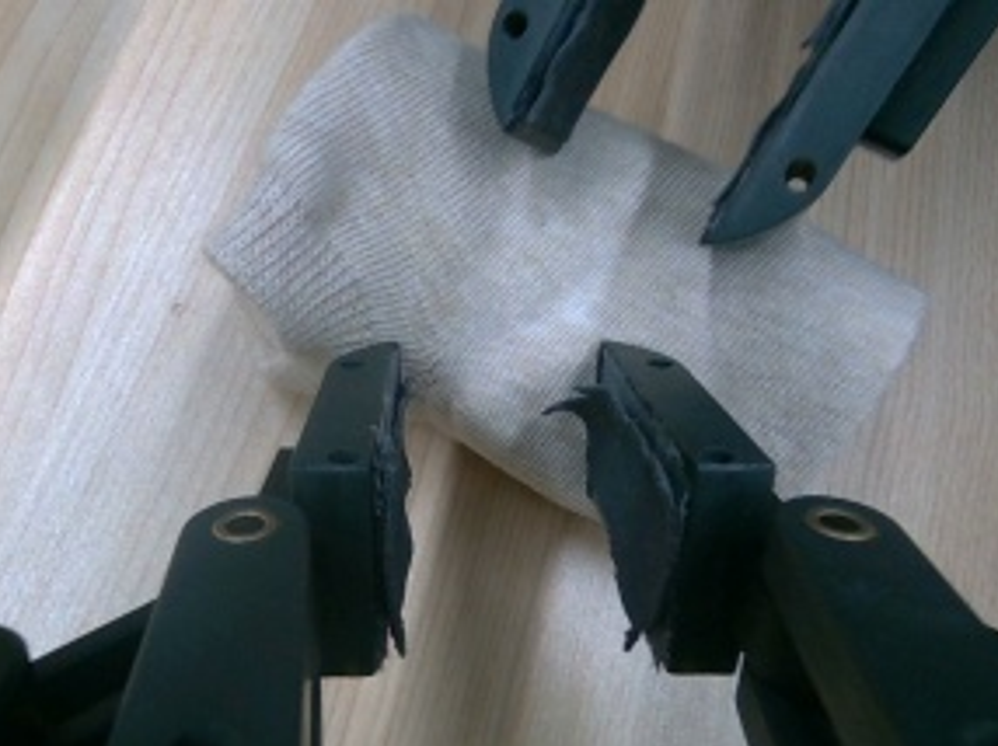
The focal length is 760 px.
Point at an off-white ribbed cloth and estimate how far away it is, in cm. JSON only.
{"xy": [469, 249], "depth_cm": 9.3}
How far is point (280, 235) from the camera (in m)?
0.087
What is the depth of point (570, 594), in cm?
12.4
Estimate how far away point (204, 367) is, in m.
0.132
